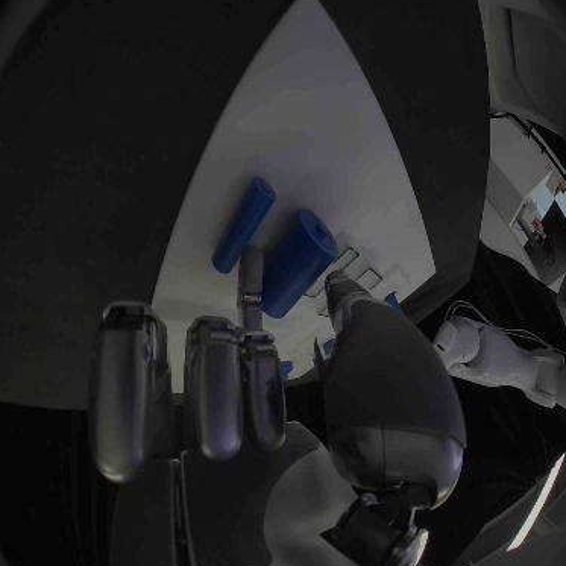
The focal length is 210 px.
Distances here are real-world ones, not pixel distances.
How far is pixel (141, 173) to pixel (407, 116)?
158 millimetres
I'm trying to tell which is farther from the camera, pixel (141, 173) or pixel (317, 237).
pixel (317, 237)
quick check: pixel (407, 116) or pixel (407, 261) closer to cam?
pixel (407, 116)
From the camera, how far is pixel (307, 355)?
359 millimetres
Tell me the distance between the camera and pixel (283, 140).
97 millimetres
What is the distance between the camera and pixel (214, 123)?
82 millimetres
